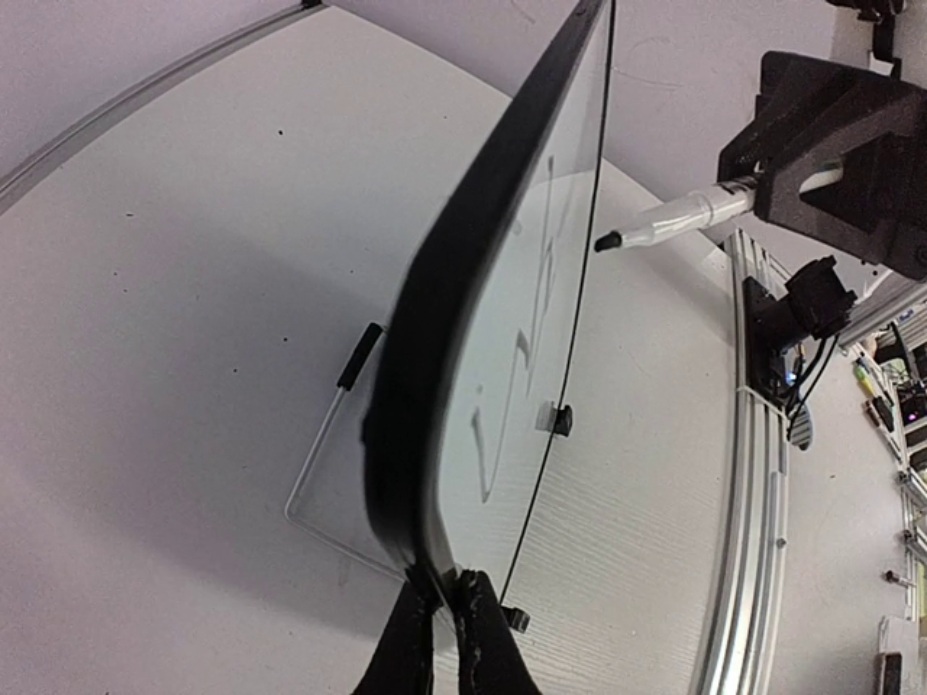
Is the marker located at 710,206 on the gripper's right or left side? Should be right.
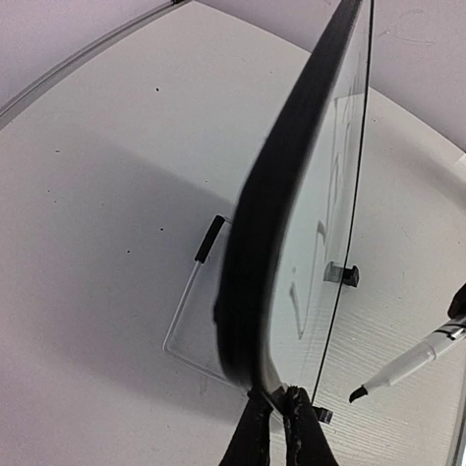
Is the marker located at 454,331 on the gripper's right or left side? Should be right.
